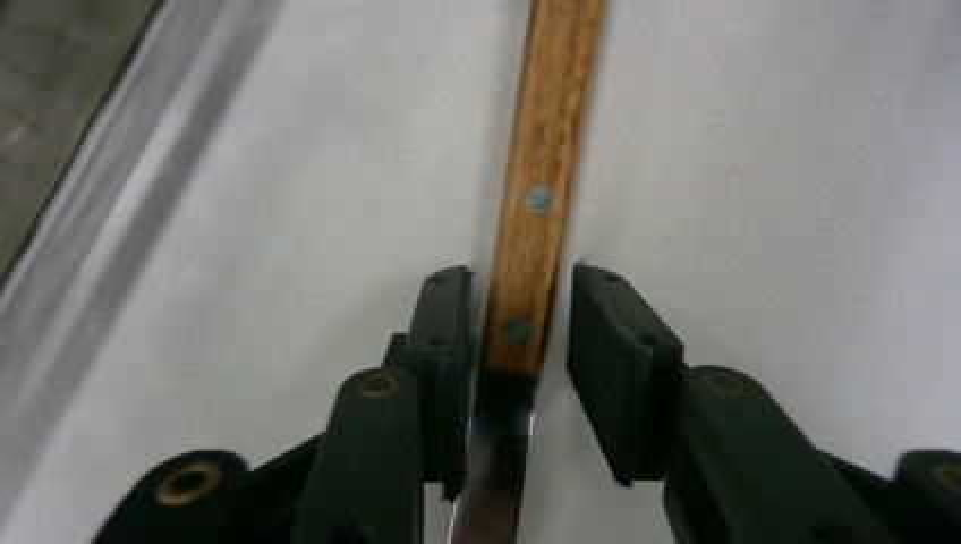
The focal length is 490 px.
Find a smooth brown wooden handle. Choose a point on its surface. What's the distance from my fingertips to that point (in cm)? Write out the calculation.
Where the fingertips would meet: at (521, 305), depth ≈ 11.4 cm
Smooth brown wooden handle: at (565, 75), depth ≈ 10.6 cm
Forward = object depth - fingertip depth = 10.6 - 11.4 = -0.8 cm
Right of the fingertips ≈ 0.9 cm
Down from the fingertips ≈ -5.0 cm
Straight-line distance = √(forward² + right² + down²) = √((-0.8)² + 0.9² + (-5.0)²) = 5.1 cm
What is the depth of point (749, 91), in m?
0.116
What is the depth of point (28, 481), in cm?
10.7
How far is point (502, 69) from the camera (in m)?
0.117
